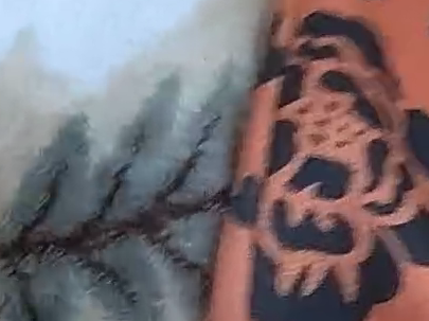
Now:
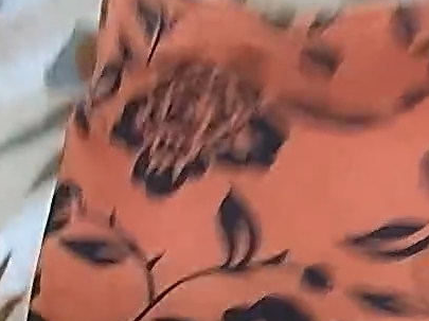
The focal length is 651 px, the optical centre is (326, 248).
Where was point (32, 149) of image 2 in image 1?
out of view
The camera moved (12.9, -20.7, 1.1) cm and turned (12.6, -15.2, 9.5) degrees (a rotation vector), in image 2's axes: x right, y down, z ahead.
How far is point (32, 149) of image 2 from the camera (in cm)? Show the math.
Match in image 1: out of view, so can't triangulate
Estimated depth ≈ 31.6 cm
